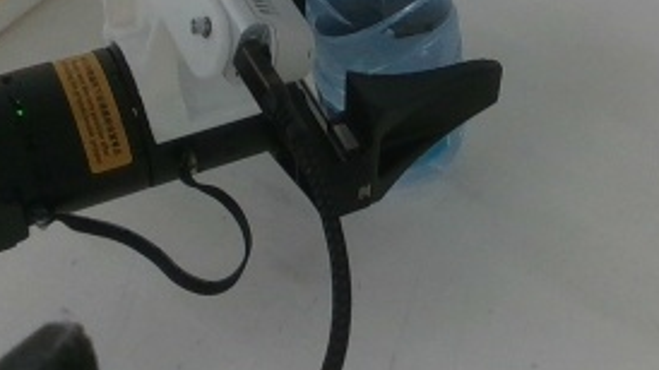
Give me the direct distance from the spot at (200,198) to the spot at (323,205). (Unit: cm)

About 13.5 cm, straight-line.

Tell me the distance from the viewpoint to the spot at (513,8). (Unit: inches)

Somewhere near 22.0 in.

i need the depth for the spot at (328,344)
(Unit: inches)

Around 18.2 in.

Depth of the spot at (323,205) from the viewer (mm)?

Around 389 mm.

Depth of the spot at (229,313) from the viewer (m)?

Depth: 0.478 m.

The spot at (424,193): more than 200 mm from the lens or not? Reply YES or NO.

YES

